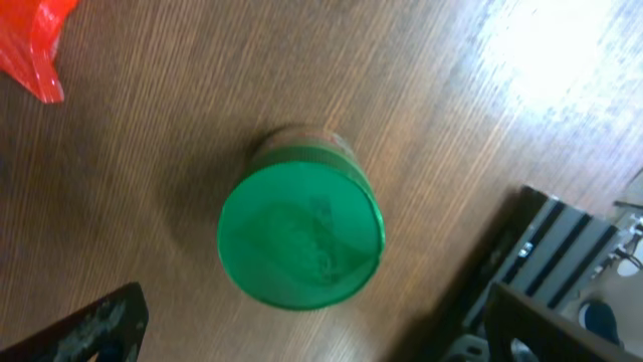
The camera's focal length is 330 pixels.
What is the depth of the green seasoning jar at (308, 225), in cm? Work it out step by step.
Physical span ≈ 6.2 cm
Edge pixels: (241, 181), (375, 268)
Span in pixels = √((375 − 241)² + (268 − 181)²) = 160 px
Distance = focal length × physical span ÷ span in pixels = 330 × 6.2 ÷ 160 = 12.8 cm
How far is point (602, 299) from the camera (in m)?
0.22
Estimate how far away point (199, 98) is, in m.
0.19
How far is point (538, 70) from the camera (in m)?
0.19
